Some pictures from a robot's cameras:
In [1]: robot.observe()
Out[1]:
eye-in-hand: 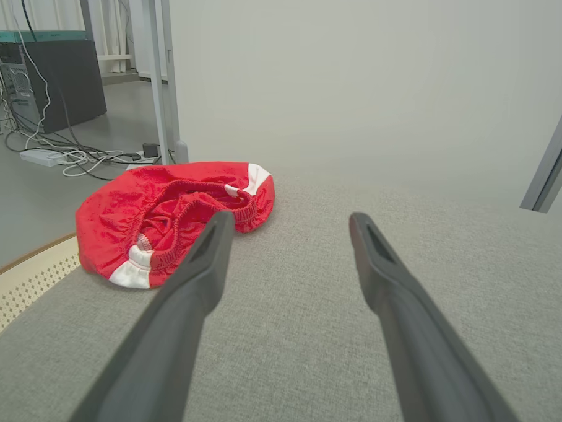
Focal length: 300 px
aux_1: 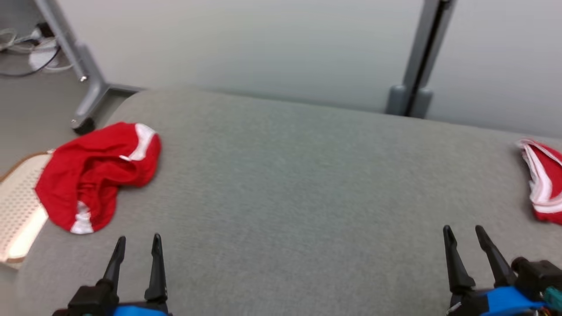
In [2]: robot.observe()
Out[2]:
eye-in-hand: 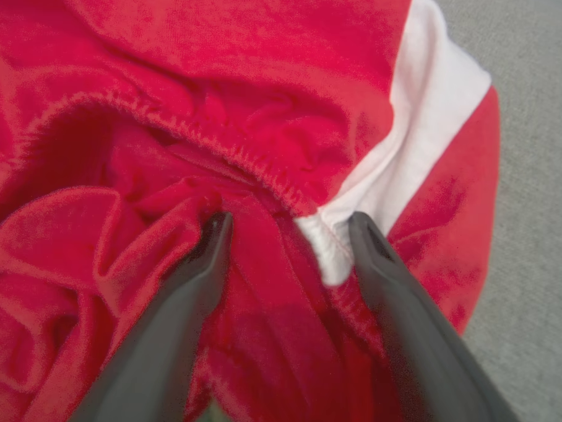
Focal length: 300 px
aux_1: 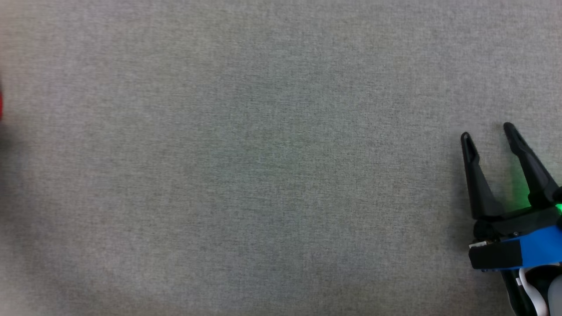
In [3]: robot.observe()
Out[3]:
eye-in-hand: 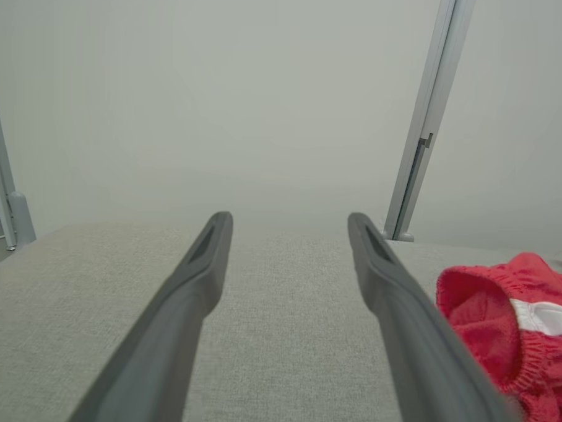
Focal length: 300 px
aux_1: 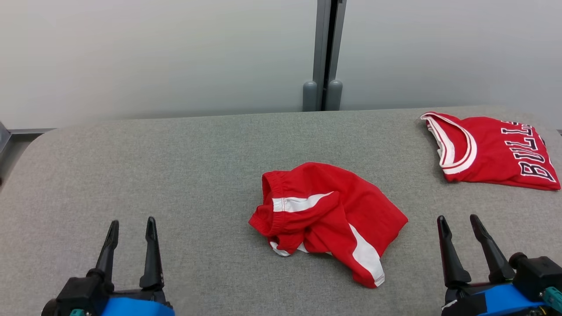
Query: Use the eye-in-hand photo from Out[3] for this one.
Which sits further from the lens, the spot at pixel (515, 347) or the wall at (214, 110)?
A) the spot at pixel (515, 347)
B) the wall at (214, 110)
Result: B
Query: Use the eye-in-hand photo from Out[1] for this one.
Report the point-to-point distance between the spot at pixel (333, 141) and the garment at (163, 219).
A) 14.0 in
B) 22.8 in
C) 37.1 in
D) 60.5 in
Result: B
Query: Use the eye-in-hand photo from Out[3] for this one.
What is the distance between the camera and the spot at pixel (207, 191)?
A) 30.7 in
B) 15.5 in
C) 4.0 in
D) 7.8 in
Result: A
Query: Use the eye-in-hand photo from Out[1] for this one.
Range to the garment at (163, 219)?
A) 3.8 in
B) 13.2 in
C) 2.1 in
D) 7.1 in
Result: B
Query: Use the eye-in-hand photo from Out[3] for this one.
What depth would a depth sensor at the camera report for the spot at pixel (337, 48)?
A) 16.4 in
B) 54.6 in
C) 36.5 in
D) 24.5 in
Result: D
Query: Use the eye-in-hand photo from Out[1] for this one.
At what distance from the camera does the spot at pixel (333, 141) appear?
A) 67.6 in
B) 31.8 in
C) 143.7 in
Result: B
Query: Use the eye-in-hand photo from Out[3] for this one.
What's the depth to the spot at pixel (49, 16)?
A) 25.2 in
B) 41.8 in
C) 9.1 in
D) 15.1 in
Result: A
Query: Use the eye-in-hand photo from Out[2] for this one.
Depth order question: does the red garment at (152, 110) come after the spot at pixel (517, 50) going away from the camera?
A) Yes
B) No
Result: B
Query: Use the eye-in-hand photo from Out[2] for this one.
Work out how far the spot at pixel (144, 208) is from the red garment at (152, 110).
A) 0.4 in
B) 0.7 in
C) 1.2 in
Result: C
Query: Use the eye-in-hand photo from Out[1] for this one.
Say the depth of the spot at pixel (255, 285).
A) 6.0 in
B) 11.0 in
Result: B
